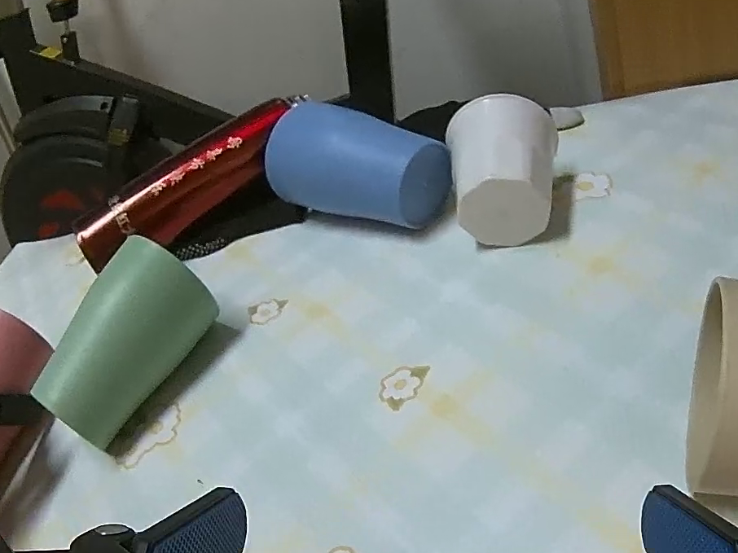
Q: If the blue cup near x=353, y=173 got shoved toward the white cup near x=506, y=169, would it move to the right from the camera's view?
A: Yes.
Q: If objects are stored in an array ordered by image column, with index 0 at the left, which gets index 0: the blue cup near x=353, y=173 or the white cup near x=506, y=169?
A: The blue cup.
